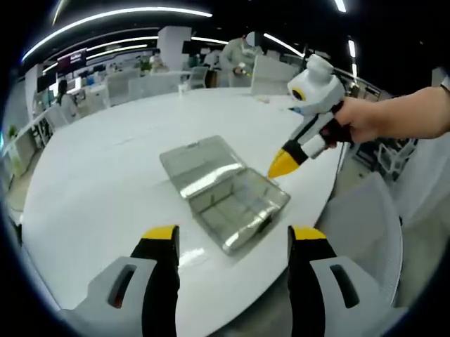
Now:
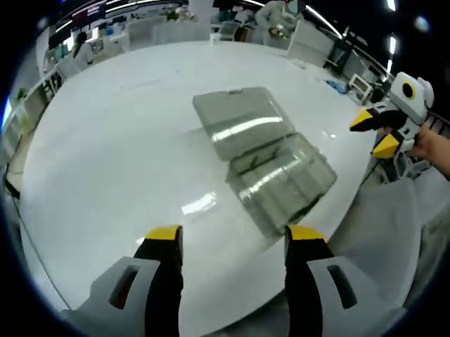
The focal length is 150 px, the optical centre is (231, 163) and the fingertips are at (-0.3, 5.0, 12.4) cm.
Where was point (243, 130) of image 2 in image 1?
[202, 175]
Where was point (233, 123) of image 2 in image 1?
[193, 171]
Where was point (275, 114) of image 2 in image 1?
[229, 157]
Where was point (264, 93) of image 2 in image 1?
[218, 141]
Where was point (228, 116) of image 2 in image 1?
[188, 167]
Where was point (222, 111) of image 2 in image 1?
[183, 163]
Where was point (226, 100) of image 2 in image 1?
[186, 153]
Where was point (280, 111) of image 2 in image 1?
[233, 153]
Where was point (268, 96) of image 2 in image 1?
[222, 142]
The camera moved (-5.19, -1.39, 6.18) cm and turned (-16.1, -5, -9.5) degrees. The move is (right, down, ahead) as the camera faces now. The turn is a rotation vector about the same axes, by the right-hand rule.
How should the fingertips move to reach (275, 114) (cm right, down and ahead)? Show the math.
Same point in image 1: (229, 157)
Lens distortion: too large to triangulate
Estimated depth ≈ 27.7 cm
Right of the camera ≈ 8.9 cm
Down from the camera ≈ -9.6 cm
Offset = (right, down, depth) - fingertips = (8.9, -9.6, 27.7) - (-0.3, 5.0, 12.4) = (9.2, -14.6, 15.3) cm
Would the fingertips close on that exact spot? no
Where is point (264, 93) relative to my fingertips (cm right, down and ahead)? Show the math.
Same point in image 1: (218, 141)
Lens distortion: too large to triangulate
Estimated depth ≈ 28.4 cm
Right of the camera ≈ 7.0 cm
Down from the camera ≈ -14.6 cm
Offset = (right, down, depth) - fingertips = (7.0, -14.6, 28.4) - (-0.3, 5.0, 12.4) = (7.3, -19.6, 16.0) cm
Would the fingertips close on that exact spot? no
